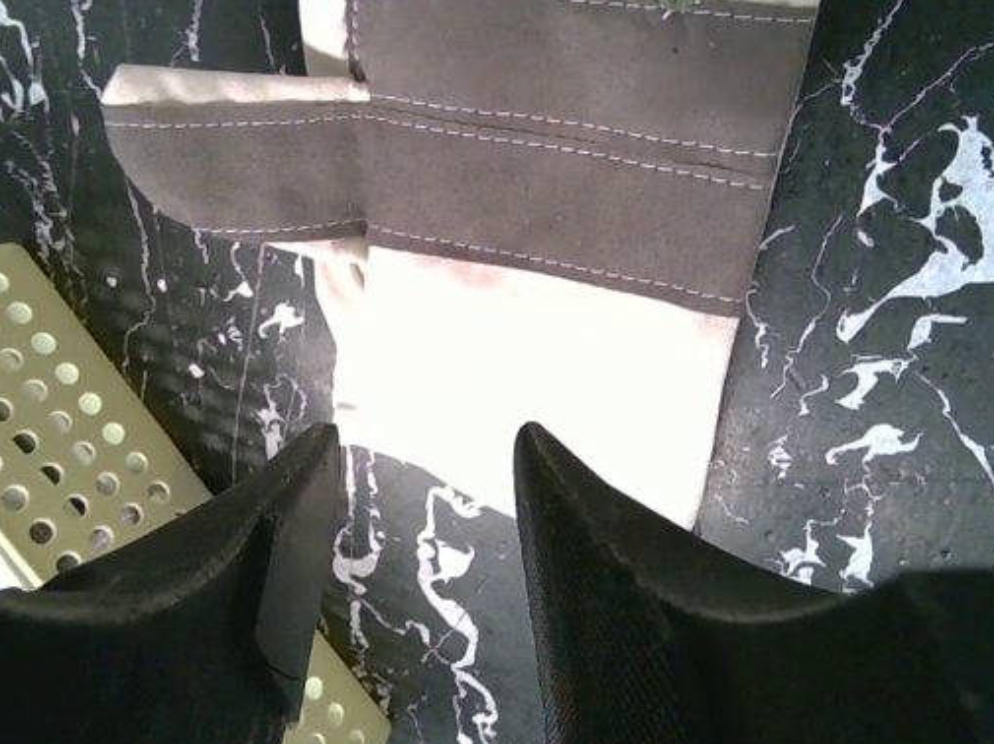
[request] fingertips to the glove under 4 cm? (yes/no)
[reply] no
